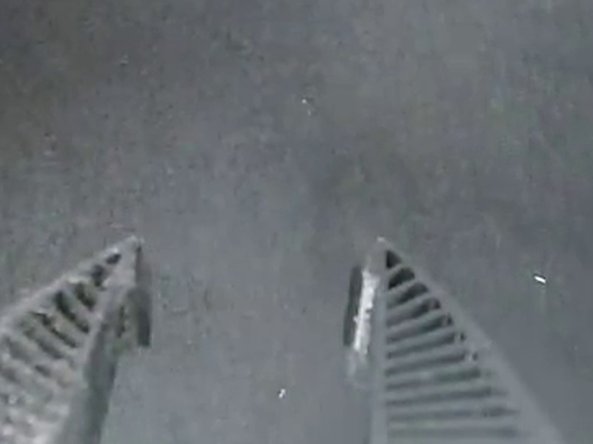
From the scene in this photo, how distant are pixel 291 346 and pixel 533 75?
10.1 cm

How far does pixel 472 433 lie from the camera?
9.6cm

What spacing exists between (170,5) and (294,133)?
5.0 cm

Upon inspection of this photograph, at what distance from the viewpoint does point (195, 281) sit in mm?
200

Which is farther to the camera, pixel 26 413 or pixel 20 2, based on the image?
pixel 20 2

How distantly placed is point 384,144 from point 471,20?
0.043m

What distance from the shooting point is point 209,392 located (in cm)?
20.0

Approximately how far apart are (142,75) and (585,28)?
125 mm

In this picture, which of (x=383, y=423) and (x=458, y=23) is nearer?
(x=383, y=423)

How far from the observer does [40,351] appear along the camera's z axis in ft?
0.333

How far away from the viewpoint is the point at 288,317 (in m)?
0.203

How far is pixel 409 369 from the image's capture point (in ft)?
0.347

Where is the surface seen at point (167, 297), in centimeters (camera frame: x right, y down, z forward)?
(-3.5, 2.1, 19.9)

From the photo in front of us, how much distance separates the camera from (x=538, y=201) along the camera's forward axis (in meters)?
0.214

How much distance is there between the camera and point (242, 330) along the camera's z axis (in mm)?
202

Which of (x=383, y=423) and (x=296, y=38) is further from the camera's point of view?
(x=296, y=38)

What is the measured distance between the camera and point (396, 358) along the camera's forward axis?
4.26 inches

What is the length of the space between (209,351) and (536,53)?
0.402 ft

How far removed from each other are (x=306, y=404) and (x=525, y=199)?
0.267 ft

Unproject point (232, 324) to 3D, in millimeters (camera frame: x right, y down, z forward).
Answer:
(-17, 27, 201)

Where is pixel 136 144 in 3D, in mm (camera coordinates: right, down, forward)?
(-44, -21, 199)
